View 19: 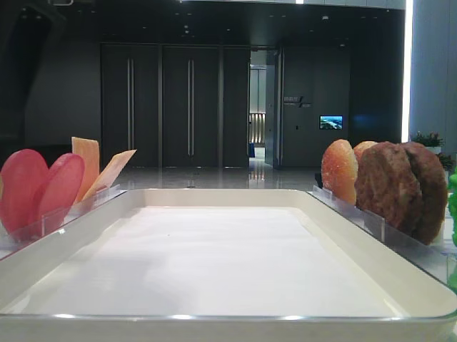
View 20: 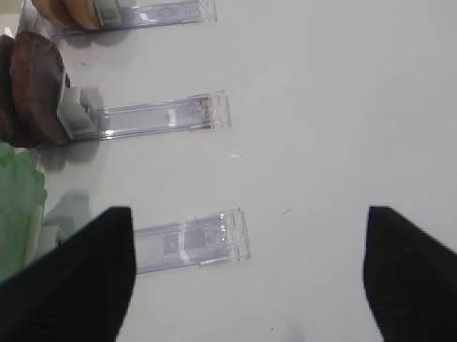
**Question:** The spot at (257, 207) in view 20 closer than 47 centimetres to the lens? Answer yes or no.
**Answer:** Yes

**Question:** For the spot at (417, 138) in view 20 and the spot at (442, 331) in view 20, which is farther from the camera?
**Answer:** spot at (417, 138) in view 20

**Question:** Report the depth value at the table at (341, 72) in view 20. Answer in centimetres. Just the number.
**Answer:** 42.6

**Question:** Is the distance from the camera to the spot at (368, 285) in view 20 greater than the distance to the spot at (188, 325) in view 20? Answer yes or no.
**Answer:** No

